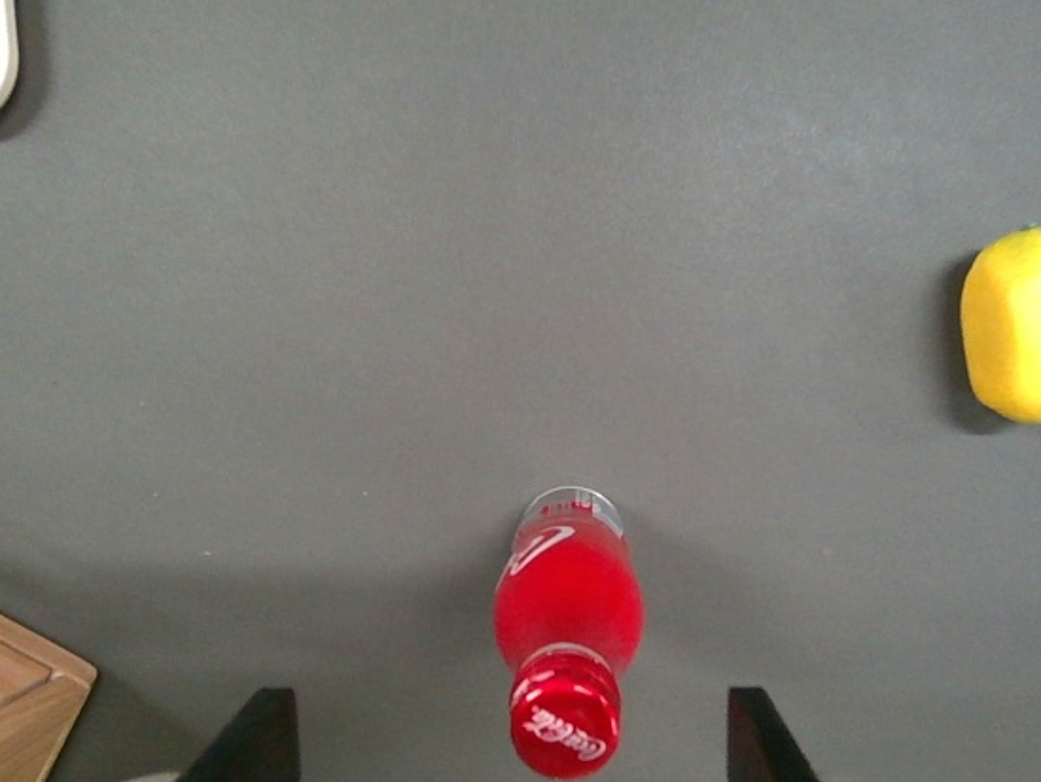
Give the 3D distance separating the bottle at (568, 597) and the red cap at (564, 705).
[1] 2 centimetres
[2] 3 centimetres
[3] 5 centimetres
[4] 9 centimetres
[3]
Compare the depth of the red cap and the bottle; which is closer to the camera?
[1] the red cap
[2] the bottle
[1]
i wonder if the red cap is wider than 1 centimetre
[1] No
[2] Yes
[2]
